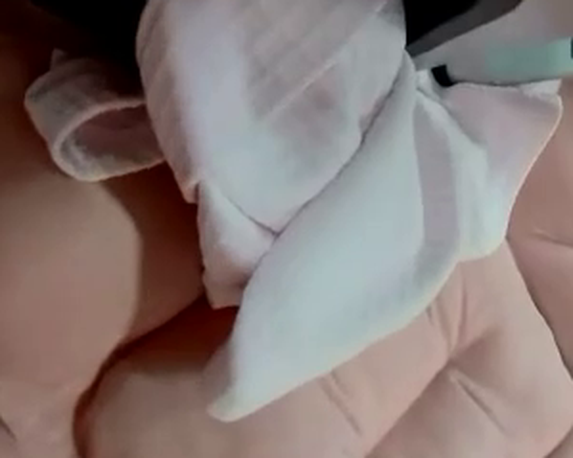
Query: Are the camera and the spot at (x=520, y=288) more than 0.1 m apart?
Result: Yes
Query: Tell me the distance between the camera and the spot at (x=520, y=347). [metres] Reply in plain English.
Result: About 0.205 m.
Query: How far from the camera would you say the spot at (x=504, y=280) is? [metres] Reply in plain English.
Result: 0.221 m or so.
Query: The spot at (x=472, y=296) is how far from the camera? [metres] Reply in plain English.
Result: The spot at (x=472, y=296) sits about 0.206 m away.
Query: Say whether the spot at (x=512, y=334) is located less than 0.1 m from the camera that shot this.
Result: No
